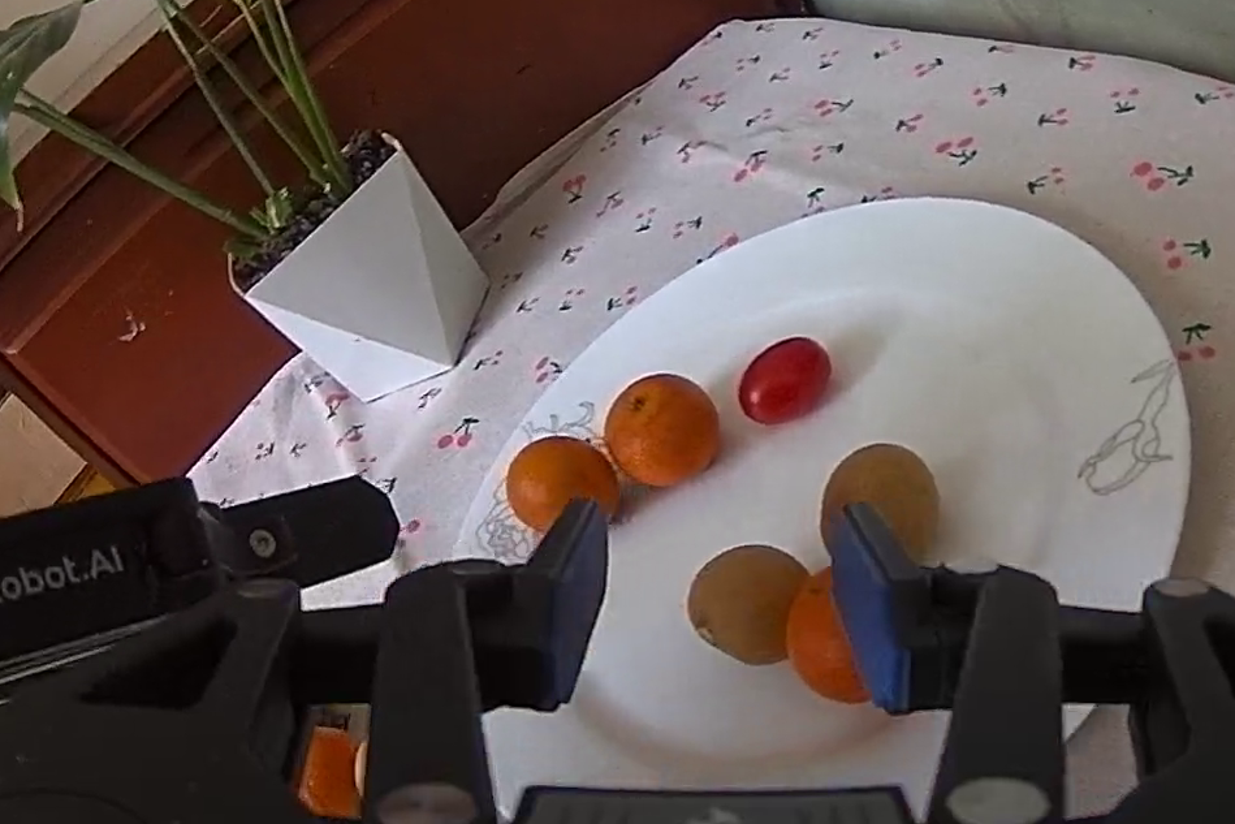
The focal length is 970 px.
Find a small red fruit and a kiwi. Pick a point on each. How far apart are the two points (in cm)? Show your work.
Small red fruit: pixel (785, 382), depth ≈ 25.9 cm
Kiwi: pixel (741, 599), depth ≈ 20.3 cm
Difference across the image ≈ 4.5 cm
Depth difference = 25.9 - 20.3 = 5.6 cm
Straight-line distance = √(difference across the image² + depth difference²) = √(4.5² + 5.6²) = 7.2 cm
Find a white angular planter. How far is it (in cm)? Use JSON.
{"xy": [380, 293], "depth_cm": 37.4}
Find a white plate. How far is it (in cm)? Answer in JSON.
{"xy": [987, 340], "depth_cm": 24.7}
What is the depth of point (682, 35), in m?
0.50
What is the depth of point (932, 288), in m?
0.27
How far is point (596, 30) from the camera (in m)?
0.48
